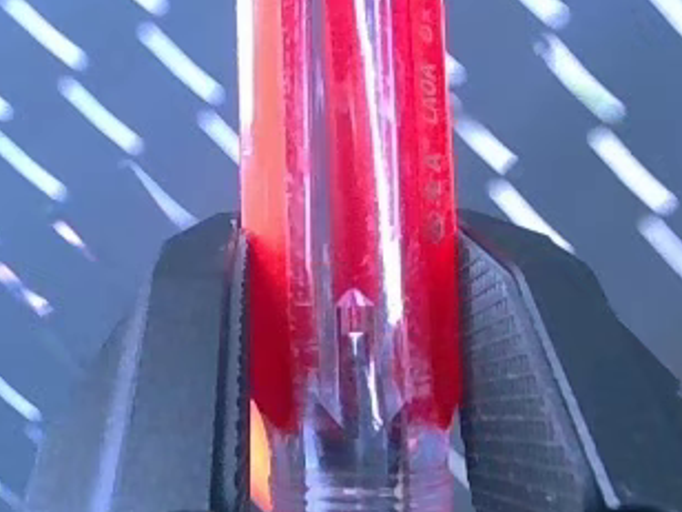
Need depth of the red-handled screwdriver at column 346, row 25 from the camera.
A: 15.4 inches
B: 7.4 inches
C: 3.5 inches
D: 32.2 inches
C

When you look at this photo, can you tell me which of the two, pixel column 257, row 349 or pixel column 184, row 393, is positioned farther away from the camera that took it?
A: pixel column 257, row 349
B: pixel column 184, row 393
A

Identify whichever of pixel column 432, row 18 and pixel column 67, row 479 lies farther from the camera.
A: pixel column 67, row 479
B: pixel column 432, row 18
B

